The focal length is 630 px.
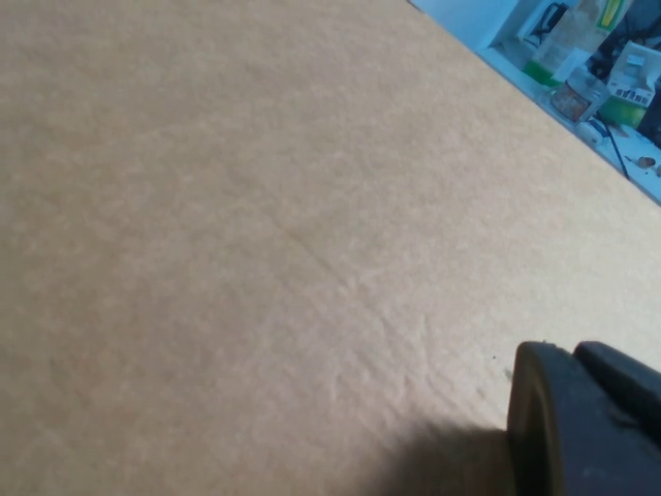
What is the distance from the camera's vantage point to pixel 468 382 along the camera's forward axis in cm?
13.1

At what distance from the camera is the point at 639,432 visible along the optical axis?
0.283 ft

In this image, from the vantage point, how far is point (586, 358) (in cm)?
10.8

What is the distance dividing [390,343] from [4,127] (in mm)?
91

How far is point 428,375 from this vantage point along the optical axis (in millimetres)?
129

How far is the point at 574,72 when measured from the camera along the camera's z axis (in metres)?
1.185

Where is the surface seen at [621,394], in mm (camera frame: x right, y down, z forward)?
(44, 21, 96)

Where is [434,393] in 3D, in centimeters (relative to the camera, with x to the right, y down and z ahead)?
(2.0, 2.8, 12.7)

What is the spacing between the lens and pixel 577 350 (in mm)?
110

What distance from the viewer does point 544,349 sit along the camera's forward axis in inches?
4.47

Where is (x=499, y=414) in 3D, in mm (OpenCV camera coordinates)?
(34, 33, 129)

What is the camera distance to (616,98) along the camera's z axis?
1185 mm

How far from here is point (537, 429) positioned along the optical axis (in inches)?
3.92
